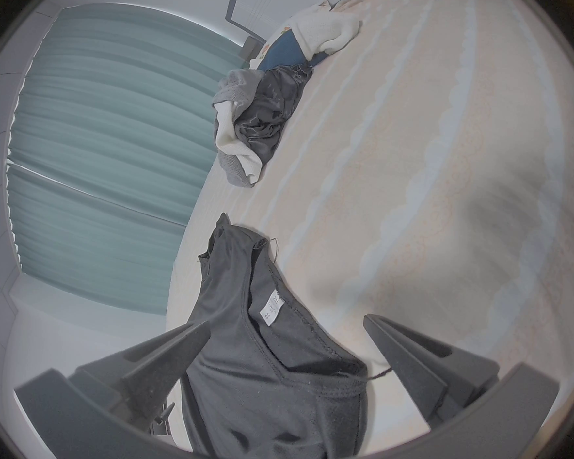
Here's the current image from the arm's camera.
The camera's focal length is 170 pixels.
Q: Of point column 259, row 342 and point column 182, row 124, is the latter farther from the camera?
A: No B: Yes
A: B: Yes
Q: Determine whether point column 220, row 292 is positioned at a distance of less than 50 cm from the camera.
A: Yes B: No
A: A: Yes
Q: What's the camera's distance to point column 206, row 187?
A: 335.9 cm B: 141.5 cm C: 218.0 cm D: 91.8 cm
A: D: 91.8 cm
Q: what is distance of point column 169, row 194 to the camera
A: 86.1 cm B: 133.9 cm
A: B: 133.9 cm
